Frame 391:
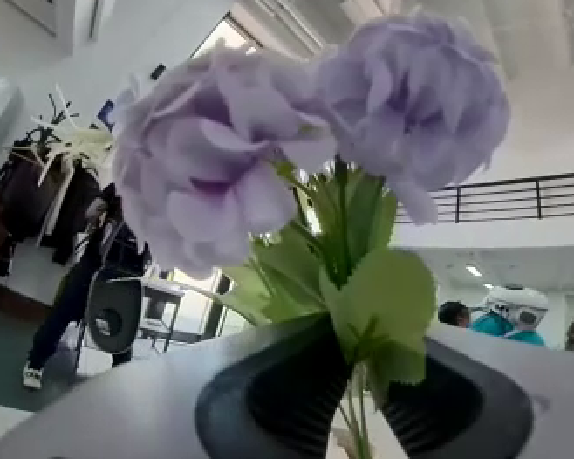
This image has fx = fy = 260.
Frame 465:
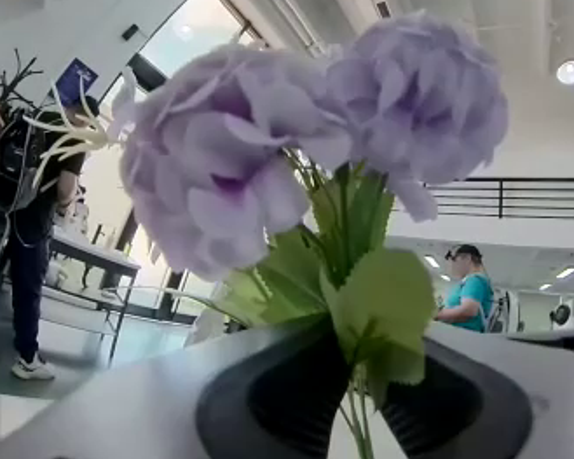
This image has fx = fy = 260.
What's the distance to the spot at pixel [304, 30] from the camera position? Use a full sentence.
The spot at pixel [304, 30] is at a depth of 3.81 m.
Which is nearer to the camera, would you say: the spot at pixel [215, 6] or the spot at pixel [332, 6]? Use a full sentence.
In the comparison between the spot at pixel [215, 6] and the spot at pixel [332, 6], the closer to the camera is the spot at pixel [215, 6].
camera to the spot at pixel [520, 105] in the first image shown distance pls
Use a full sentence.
The camera is separated from the spot at pixel [520, 105] in the first image shown by 3.83 m.
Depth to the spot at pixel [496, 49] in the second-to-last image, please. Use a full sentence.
The z-distance from the camera to the spot at pixel [496, 49] in the second-to-last image is 3.55 m.
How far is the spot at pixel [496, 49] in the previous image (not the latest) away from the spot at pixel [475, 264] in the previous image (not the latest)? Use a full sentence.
The distance of the spot at pixel [496, 49] in the previous image (not the latest) from the spot at pixel [475, 264] in the previous image (not the latest) is about 4.89 m.
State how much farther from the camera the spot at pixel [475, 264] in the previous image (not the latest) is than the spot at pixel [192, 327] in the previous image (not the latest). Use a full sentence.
The depth gap between the spot at pixel [192, 327] in the previous image (not the latest) and the farther spot at pixel [475, 264] in the previous image (not the latest) is 1.34 m.
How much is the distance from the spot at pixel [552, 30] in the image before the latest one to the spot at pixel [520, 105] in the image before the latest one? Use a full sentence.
The straight-line distance between the spot at pixel [552, 30] in the image before the latest one and the spot at pixel [520, 105] in the image before the latest one is 1.79 m.
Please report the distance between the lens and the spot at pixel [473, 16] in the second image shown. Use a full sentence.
The spot at pixel [473, 16] in the second image shown sits 3.11 m from the camera.
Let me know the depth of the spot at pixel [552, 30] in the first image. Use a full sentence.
Seen from the camera, the spot at pixel [552, 30] in the first image lies at a depth of 2.50 m.
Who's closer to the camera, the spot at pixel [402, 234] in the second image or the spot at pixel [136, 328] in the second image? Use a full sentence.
Looking at the spot at pixel [402, 234] in the second image and the spot at pixel [136, 328] in the second image, the camera sits closer to the spot at pixel [136, 328] in the second image.
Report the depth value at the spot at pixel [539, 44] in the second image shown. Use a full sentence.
From the look of it, the spot at pixel [539, 44] in the second image shown is 2.90 m from the camera.
